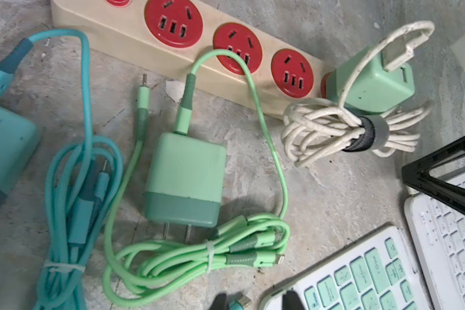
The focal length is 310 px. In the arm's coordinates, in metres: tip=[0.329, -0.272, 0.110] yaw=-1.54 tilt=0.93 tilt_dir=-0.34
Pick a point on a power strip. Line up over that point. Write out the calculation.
Power strip: at (142, 22)
Spot straight below the gripper: (187, 282)
Gap right in the picture: about -0.043 m
Gap up in the picture: about 0.136 m
Picture right, in the arm's axes = (cos(yaw), sin(yaw)) = (cos(-1.54), sin(-1.54)) = (0.031, -1.000)
Picture up, in the arm's axes = (-sin(yaw), cos(yaw)) = (1.000, 0.031)
Move = gap right * picture right + gap up * picture up = -0.043 * (0.031, -1.000) + 0.136 * (1.000, 0.031) = (0.135, 0.047) m
Target = tip + move = (0.329, -0.272) + (0.135, 0.047) = (0.464, -0.225) m
Distance to move = sqrt(0.135^2 + 0.047^2) = 0.143 m
Lined up already (within 0.02 m)? 0.143 >= 0.02, so no
